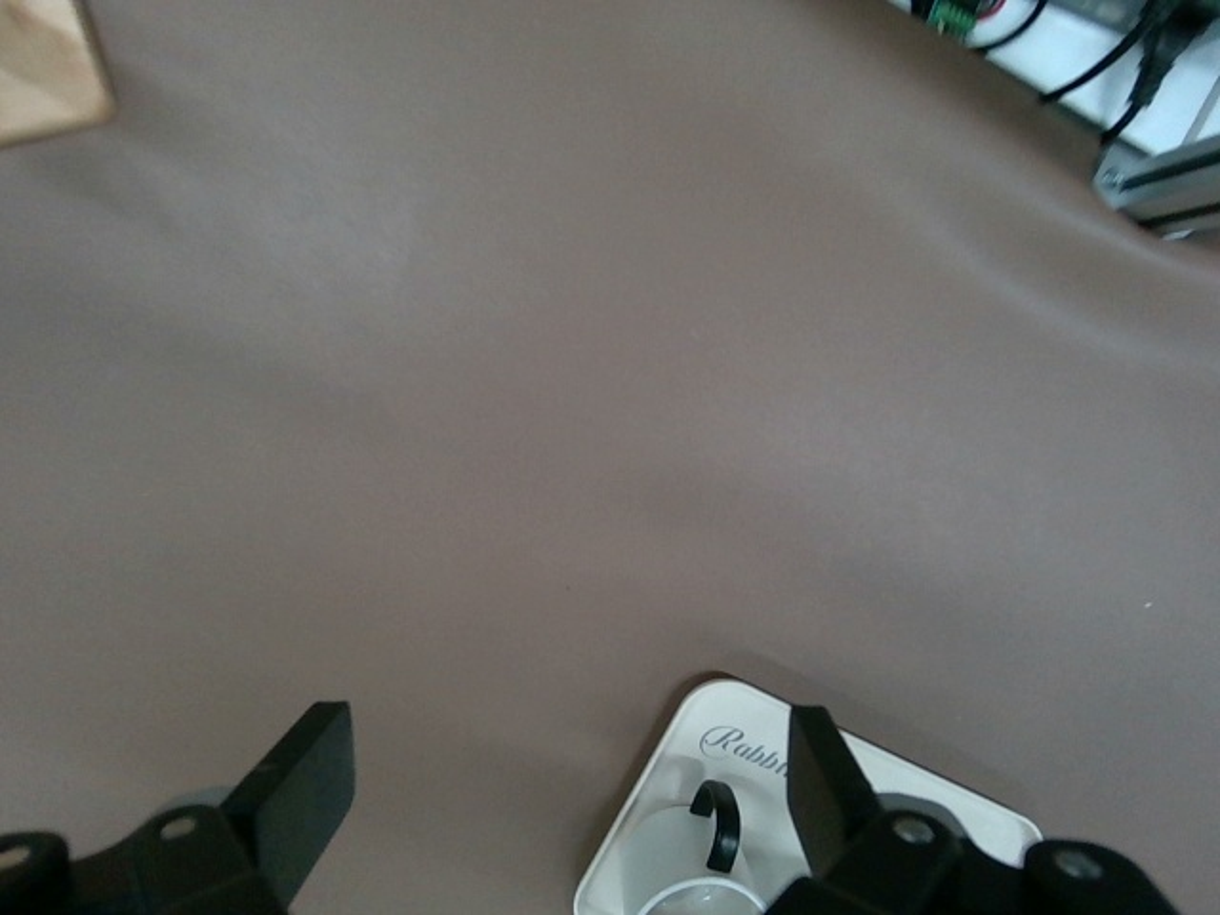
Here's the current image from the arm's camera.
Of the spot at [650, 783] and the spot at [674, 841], the spot at [674, 841] is higher.
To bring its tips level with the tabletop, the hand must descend 33.1 cm.
